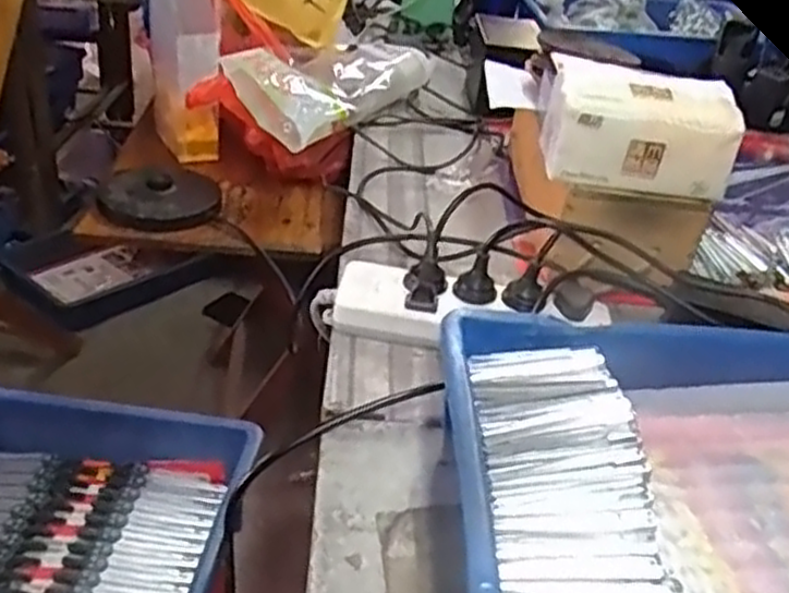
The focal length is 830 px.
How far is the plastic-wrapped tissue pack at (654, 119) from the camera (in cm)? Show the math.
Opposite edges: (539, 108), (741, 143)
Physical size ≈ 18.2 cm
Apparent size = √((741 - 539)² + (143 - 108)²) = 205 px
Depth = focal length × physical size / apparent size = 830 × 18.2 / 205 = 73.7 cm
